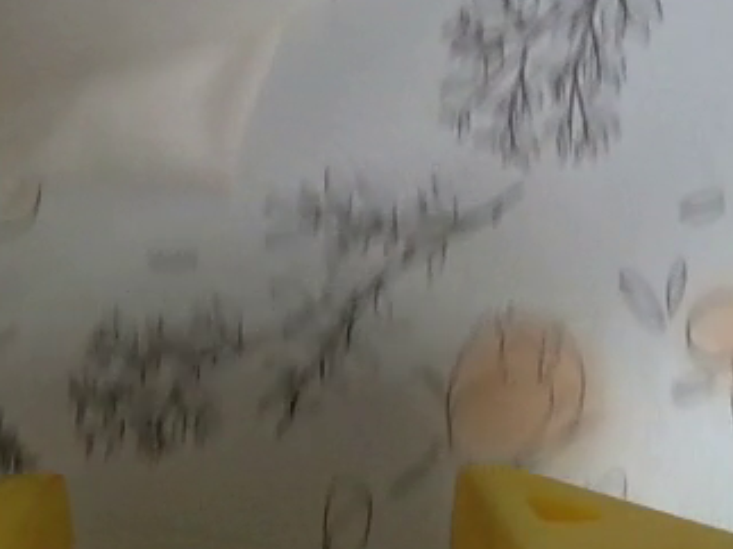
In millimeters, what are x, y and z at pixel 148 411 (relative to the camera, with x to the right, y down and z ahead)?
(-26, 16, 106)

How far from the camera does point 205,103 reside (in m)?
0.104

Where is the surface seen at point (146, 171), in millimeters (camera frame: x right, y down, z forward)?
(-27, -12, 104)

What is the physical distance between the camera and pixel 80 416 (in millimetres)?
105

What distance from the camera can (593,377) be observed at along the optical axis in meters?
0.111

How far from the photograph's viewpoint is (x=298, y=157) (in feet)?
0.346

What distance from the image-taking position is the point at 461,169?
0.354 feet

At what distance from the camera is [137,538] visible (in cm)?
10.7

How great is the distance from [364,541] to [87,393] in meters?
0.038

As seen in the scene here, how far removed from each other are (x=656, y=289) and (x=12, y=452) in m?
0.080

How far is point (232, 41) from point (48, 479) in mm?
54

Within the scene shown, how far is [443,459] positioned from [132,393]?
3.8cm

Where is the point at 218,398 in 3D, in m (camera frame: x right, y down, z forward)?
(-0.018, 0.015, 0.107)

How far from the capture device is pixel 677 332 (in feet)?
0.368

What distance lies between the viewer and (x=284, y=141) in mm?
105

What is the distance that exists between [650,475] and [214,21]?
0.075 m

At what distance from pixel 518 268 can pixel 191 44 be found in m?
0.048

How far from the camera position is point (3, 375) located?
0.104 metres
